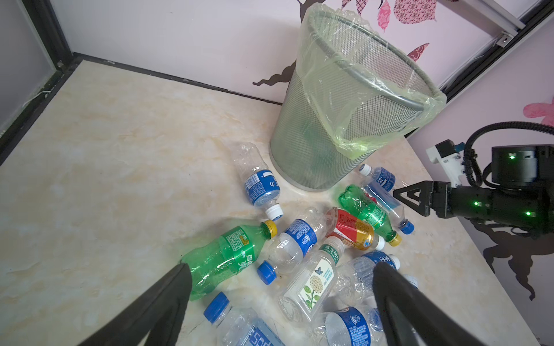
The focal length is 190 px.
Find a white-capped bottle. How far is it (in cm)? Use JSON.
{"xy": [262, 188], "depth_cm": 36.7}
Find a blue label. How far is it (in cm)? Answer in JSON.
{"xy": [299, 229], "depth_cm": 35.2}
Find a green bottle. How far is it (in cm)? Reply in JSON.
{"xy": [220, 260], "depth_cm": 27.9}
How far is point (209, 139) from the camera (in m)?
0.459
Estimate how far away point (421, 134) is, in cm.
86.5
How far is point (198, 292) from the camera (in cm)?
26.0
